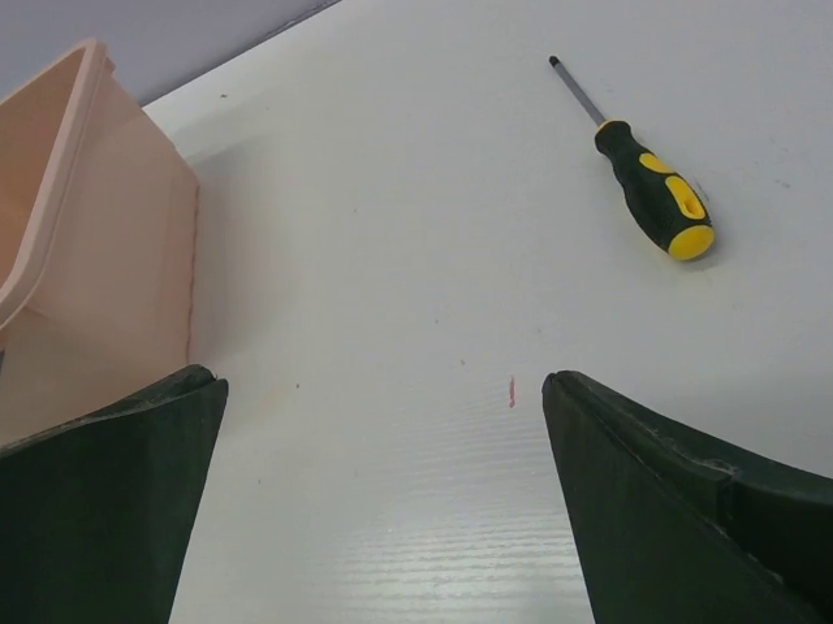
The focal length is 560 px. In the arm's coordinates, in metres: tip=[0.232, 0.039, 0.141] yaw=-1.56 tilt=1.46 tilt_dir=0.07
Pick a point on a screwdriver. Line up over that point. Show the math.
Screwdriver: pixel (661, 198)
Going straight down, the gripper lands at: (529, 500)
Gap right in the image ≈ 0.088 m
Gap up in the image ≈ 0.124 m
Image right, in the arm's axes = (cos(yaw), sin(yaw)) = (cos(-1.56), sin(-1.56)) = (0.011, -1.000)
Image up, in the arm's axes = (-sin(yaw), cos(yaw)) = (1.000, 0.011)
Move = gap right × image right + gap up × image up = 0.088 × (0.011, -1.000) + 0.124 × (1.000, 0.011) = (0.125, -0.087) m
New position = tip + move = (0.232, 0.039) + (0.125, -0.087) = (0.357, -0.048) m
Length of the move = √(0.125² + (-0.087)²) = 0.152 m
Lined up before the move (within 0.02 m)? 0.152 ≥ 0.02, so no
